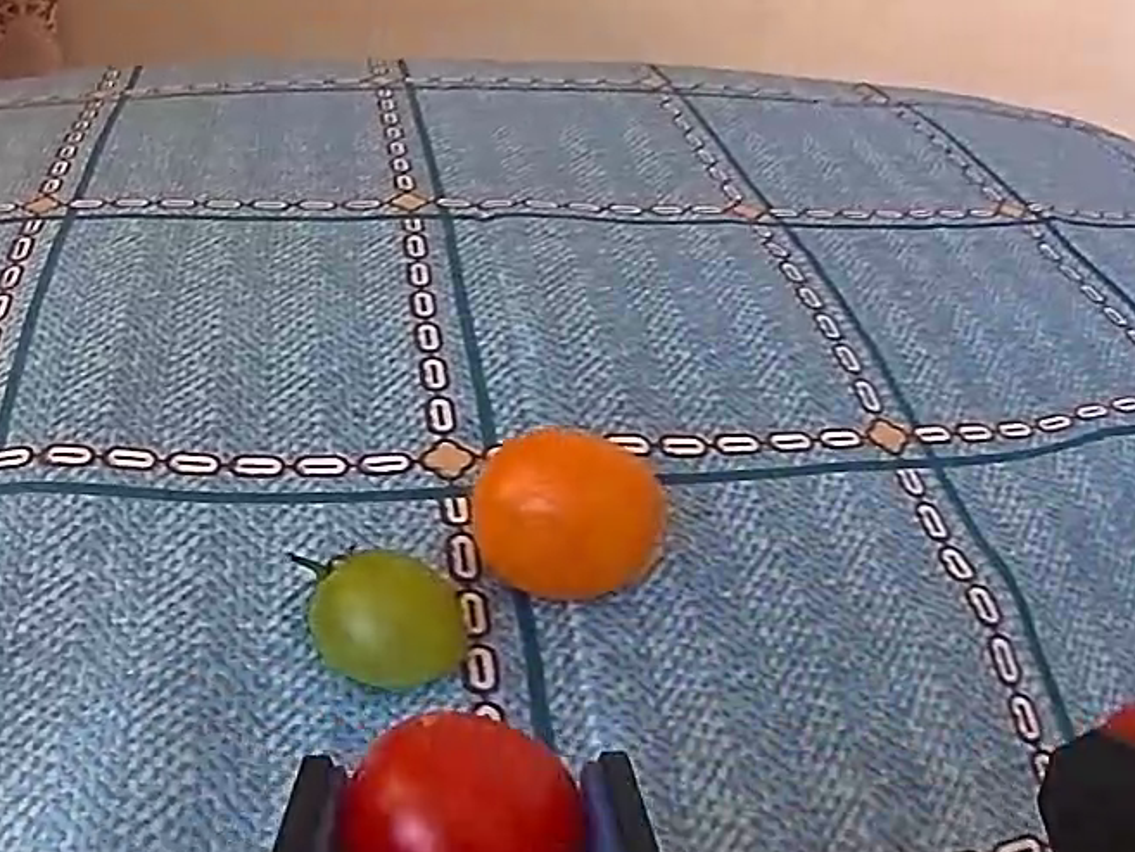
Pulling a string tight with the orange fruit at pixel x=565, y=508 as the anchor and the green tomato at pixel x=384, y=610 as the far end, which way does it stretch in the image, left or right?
Left
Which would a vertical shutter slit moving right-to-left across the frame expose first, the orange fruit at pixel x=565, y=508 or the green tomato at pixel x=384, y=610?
The orange fruit
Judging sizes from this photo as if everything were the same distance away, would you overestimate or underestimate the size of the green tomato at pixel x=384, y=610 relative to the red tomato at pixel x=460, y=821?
Underestimate
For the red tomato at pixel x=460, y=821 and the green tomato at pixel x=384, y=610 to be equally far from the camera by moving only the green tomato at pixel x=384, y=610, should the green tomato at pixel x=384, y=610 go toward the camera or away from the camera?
Toward the camera
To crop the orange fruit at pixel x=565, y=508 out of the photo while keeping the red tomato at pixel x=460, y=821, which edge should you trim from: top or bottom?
Top
